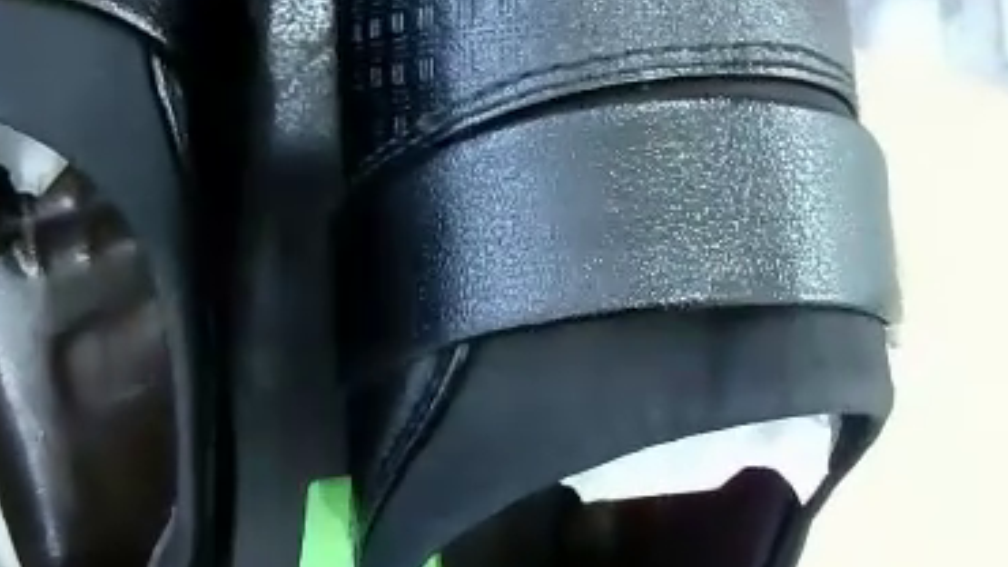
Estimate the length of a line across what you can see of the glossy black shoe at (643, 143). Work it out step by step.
Real size ≈ 6.3 cm
Endpoints: (347, 160), (864, 132)
Size in pixels = √((864 - 347)² + (160 - 132)²) = 518 px
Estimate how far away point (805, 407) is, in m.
0.098
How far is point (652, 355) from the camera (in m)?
0.100
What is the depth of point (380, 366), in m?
0.114
